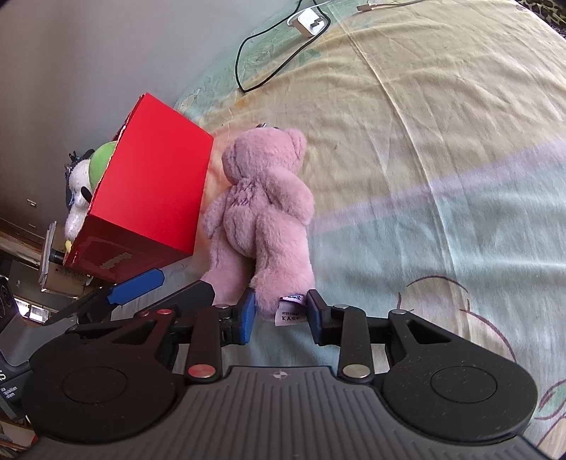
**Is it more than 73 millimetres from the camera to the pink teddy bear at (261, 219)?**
Yes

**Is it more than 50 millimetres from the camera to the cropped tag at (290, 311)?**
Yes

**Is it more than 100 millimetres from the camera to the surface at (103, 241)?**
Yes

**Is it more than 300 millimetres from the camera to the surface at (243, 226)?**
No

